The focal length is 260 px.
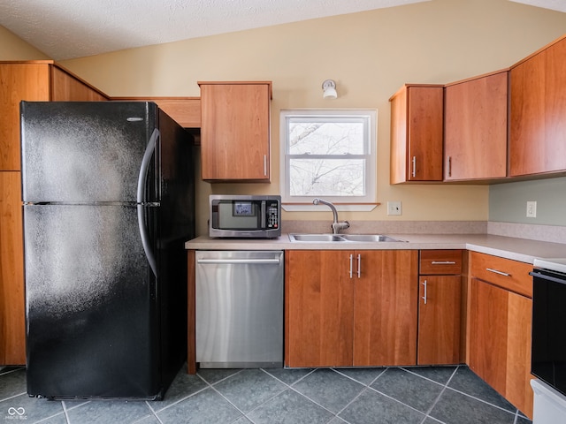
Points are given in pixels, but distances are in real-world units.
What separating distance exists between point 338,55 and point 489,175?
153 centimetres

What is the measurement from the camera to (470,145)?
72.4 inches

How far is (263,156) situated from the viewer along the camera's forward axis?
192cm

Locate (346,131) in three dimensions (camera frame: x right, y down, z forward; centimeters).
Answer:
(57, -73, 234)

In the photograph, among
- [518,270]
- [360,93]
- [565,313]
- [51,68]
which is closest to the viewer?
[565,313]

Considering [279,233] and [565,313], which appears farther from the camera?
[279,233]

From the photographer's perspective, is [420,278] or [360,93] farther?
[360,93]

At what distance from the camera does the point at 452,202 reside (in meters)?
2.28

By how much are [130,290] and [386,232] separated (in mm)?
1946

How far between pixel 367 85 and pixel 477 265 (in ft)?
5.39

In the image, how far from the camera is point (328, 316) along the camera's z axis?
1.68 meters

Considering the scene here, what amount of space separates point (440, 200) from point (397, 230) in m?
0.47

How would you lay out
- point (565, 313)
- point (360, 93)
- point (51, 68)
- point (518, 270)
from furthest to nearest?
point (360, 93) > point (51, 68) > point (518, 270) > point (565, 313)

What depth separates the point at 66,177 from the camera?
139 cm

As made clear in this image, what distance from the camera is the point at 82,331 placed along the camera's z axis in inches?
55.8

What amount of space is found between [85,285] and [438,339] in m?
2.15

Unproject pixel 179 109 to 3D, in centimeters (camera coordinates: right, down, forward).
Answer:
(-87, -87, 218)

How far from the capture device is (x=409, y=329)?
1.68 metres

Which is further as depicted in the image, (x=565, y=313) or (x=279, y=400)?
(x=279, y=400)

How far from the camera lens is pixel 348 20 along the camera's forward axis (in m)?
2.22

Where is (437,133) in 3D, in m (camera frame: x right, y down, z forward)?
(1.16, -0.59, 1.95)

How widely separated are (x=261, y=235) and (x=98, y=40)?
2.07 meters

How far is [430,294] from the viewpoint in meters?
1.67
